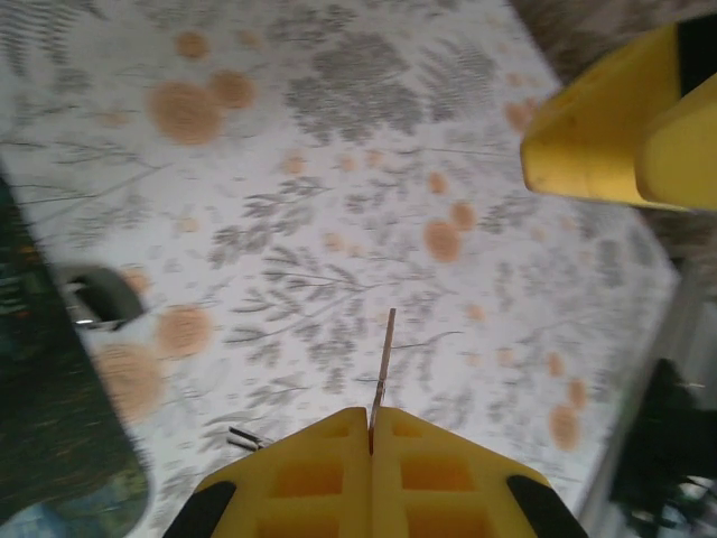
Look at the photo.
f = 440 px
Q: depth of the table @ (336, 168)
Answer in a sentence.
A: In this image, the depth of the table @ (336, 168) is roughly 13 inches.
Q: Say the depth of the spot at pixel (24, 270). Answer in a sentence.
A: The range from the camera to the spot at pixel (24, 270) is 6 inches.
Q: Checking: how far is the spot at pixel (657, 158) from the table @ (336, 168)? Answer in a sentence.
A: The estimated distance from the table @ (336, 168) to the spot at pixel (657, 158) is 11 inches.
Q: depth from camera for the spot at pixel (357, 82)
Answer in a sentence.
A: Looking through the camera, the spot at pixel (357, 82) is about 15 inches away.
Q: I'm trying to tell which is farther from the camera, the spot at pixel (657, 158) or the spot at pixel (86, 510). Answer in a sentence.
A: As for the spot at pixel (657, 158) and the spot at pixel (86, 510), the farther away is the spot at pixel (86, 510).
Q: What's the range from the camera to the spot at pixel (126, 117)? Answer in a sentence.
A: In camera coordinates, the spot at pixel (126, 117) has a depth of 10 inches.
